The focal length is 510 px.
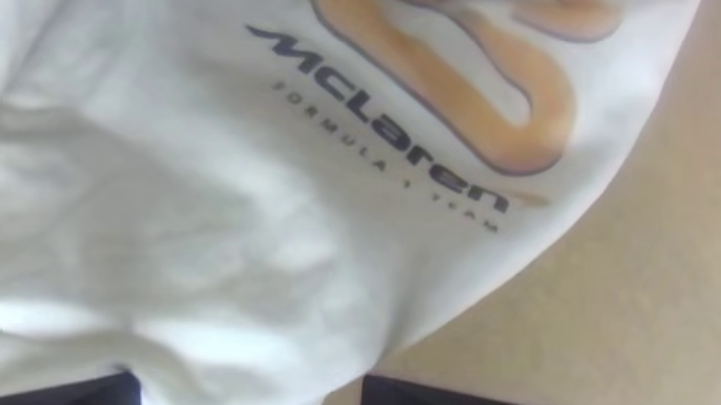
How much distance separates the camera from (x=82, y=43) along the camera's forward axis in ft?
0.481

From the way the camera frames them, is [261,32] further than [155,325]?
Yes

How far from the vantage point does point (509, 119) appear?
0.480 feet

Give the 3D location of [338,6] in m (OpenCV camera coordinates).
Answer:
(-0.004, -0.059, 0.145)

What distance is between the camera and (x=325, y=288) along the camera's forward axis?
12.0 cm

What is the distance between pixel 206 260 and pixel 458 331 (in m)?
0.084

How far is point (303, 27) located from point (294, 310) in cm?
8.0

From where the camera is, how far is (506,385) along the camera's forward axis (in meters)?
0.157

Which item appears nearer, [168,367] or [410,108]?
[168,367]

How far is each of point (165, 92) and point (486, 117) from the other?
0.301 feet

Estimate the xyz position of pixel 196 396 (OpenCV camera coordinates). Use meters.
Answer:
(-0.039, 0.048, 0.112)

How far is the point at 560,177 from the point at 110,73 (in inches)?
5.58

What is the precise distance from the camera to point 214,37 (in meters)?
0.137

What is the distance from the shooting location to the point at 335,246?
12.3 centimetres

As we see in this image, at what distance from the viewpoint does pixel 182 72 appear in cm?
13.3

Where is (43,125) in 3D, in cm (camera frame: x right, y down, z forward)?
(-10.0, -2.8, 13.8)

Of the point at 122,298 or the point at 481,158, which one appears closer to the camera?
the point at 122,298

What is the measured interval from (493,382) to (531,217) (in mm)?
57

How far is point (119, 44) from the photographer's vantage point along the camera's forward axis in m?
0.142

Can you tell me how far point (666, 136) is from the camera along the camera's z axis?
21.2 cm

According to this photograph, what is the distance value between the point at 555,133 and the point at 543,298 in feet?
0.189
